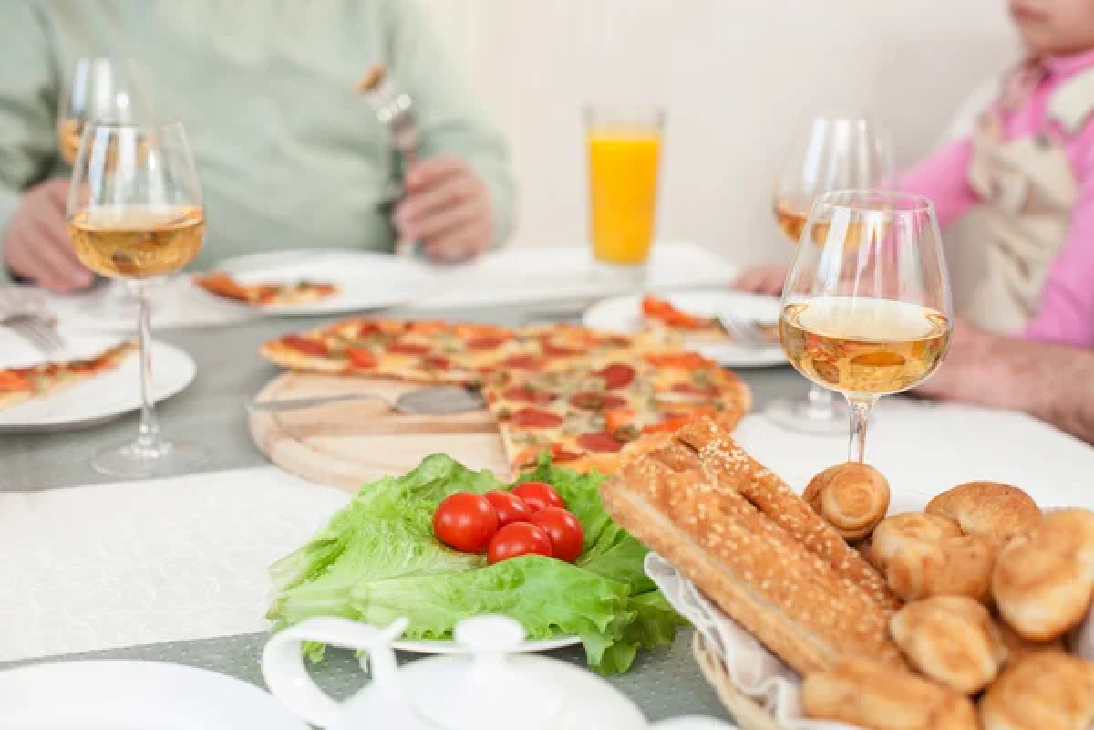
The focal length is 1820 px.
Q: How much distance separates the camera from the pizza located at x=533, y=378, in mm? Roughly is fine.
A: 1252
Q: I need to know: is the wine glass located at x=134, y=250 nearer the camera than the plate with pizza slice located at x=318, y=281 is? Return a boolean.
A: true
Q: How far from the camera would you say pixel x=1058, y=561 is, in mm? Roughly is fine.
A: 795
